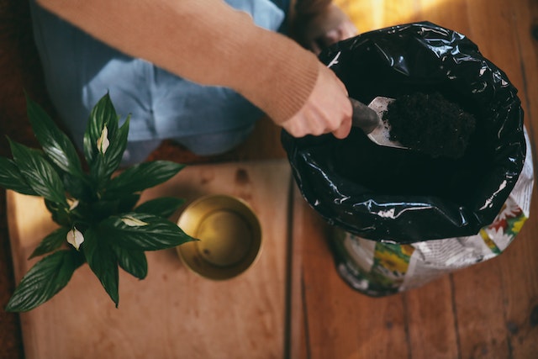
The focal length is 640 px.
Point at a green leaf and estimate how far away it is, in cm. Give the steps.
Position in the image: (143, 232)
Edges: (99, 226), (193, 239)
Apparent size = √((193 − 99)² + (239 − 226)²) = 95 px
Actual size ≈ 11.5 cm
Depth = focal length × actual size ÷ apparent size = 640 × 11.5 ÷ 95 = 77.5 cm
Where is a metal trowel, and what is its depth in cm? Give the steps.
Position in the image: (374, 120)
Edges: (350, 97), (396, 147)
Apparent size = √((396 − 350)² + (147 − 97)²) = 68 px
Actual size ≈ 9.2 cm
Depth = focal length × actual size ÷ apparent size = 640 × 9.2 ÷ 68 = 86.6 cm
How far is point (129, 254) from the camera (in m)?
0.808
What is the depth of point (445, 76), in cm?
88.6
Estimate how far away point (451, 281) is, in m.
1.271
